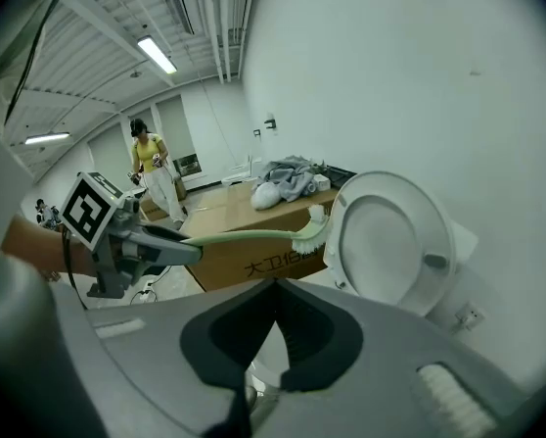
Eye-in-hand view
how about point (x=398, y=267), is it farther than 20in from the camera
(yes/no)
no

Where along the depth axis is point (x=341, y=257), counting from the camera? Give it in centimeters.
44.4cm

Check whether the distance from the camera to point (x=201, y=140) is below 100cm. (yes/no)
no

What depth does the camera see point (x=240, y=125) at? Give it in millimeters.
2936mm

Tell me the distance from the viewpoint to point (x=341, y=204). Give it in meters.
0.397m

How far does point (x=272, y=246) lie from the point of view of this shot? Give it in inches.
23.2in

